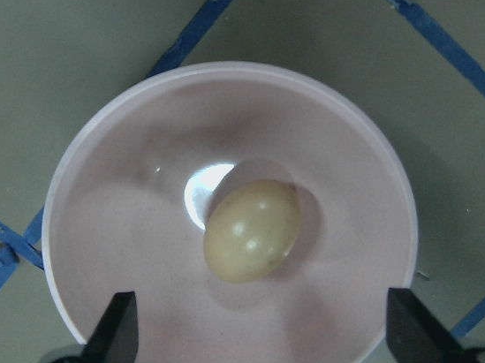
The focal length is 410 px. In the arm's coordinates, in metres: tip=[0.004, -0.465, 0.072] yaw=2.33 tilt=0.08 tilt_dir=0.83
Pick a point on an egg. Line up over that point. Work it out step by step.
Egg: pixel (254, 225)
Spot straight below the gripper: (252, 261)
Error right in the picture ≈ 0.001 m
Error up in the picture ≈ 0.017 m
Picture right, in the arm's axes = (cos(yaw), sin(yaw)) = (cos(2.33), sin(2.33)) = (-0.688, 0.725)
Picture up, in the arm's axes = (-sin(yaw), cos(yaw)) = (-0.725, -0.688)
Move = error right × picture right + error up × picture up = 0.001 × (-0.688, 0.725) + 0.017 × (-0.725, -0.688) = (-0.013, -0.011) m
New position = tip + move = (0.004, -0.465) + (-0.013, -0.011) = (-0.009, -0.476) m
Length of the move = √((-0.013)² + (-0.011)²) = 0.017 m
Already lined up (within 0.02 m)? 0.017 < 0.02, so yes
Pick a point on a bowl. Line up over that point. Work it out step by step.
Bowl: pixel (198, 131)
Spot straight below the gripper: (252, 261)
Error right in the picture ≈ -0.026 m
Error up in the picture ≈ 0.059 m
Picture right, in the arm's axes = (cos(yaw), sin(yaw)) = (cos(2.33), sin(2.33)) = (-0.688, 0.725)
Picture up, in the arm's axes = (-sin(yaw), cos(yaw)) = (-0.725, -0.688)
Move = error right × picture right + error up × picture up = -0.026 × (-0.688, 0.725) + 0.059 × (-0.725, -0.688) = (-0.025, -0.059) m
New position = tip + move = (0.004, -0.465) + (-0.025, -0.059) = (-0.021, -0.524) m
Length of the move = √((-0.025)² + (-0.059)²) = 0.064 m
Already lined up (within 0.02 m)? 0.064 ≥ 0.02, so no
